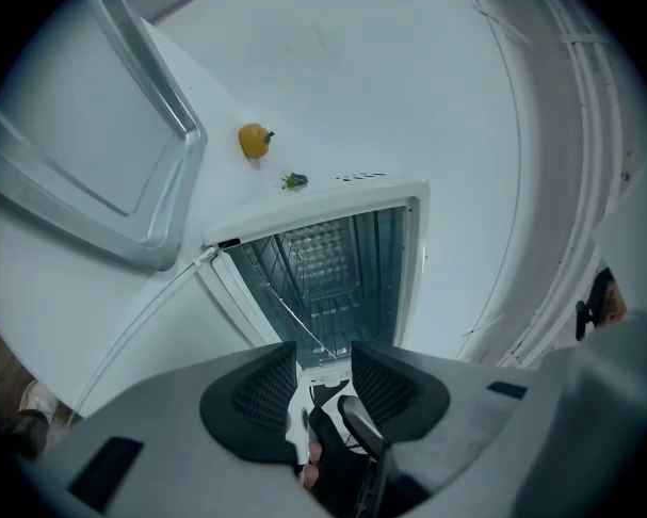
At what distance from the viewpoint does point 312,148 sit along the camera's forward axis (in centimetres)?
46.6

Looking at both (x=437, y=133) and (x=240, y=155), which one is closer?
(x=240, y=155)

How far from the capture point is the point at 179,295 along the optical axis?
0.393 feet

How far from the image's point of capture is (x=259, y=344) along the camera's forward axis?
0.677ft

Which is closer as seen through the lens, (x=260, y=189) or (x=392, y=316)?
(x=392, y=316)

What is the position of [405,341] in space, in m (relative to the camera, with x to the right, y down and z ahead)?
(0.168, 0.170, 0.285)

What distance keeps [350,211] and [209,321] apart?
191 millimetres

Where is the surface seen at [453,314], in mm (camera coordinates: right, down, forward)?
(990, 423, 983)

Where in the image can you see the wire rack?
(295, 308)

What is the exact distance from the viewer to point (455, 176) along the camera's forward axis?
0.54 m

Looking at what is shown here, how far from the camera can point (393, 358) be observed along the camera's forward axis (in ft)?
0.24

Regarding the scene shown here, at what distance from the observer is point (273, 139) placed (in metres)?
0.44

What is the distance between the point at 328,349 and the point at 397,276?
249 millimetres

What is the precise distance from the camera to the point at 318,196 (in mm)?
144

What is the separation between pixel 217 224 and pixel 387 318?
1.115 feet

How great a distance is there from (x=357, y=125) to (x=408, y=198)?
1.575ft

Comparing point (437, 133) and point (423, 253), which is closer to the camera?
point (423, 253)

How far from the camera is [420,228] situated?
6.52 inches
